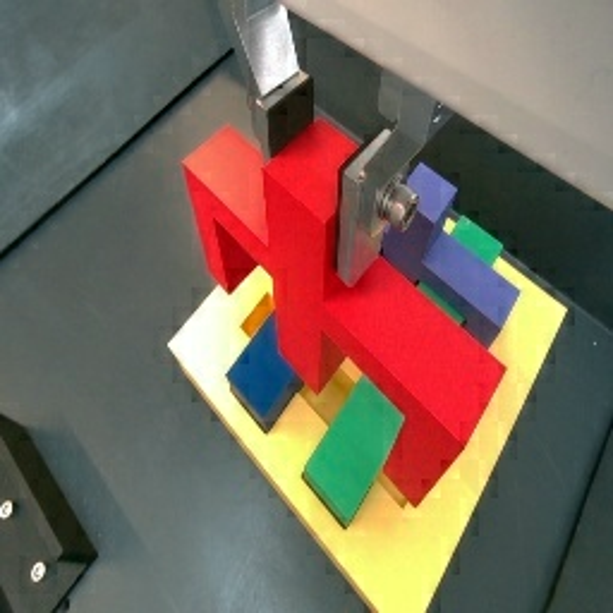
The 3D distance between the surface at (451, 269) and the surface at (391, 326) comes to 5.5 inches.
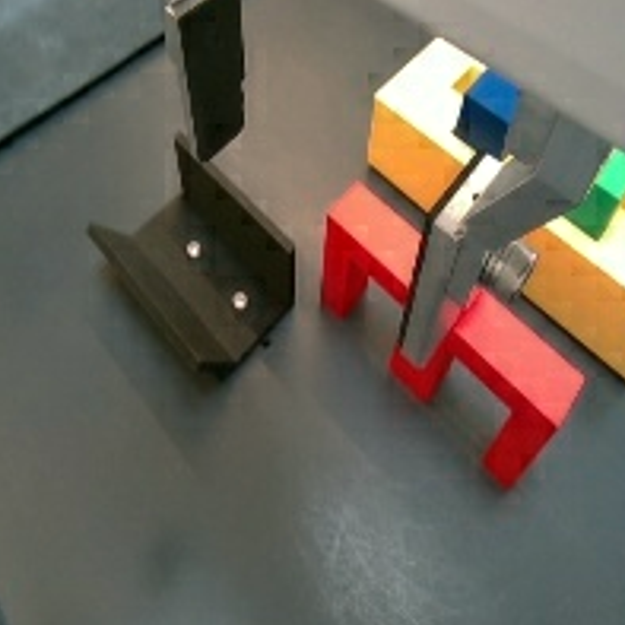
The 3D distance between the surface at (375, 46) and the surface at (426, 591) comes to 15.3 inches.
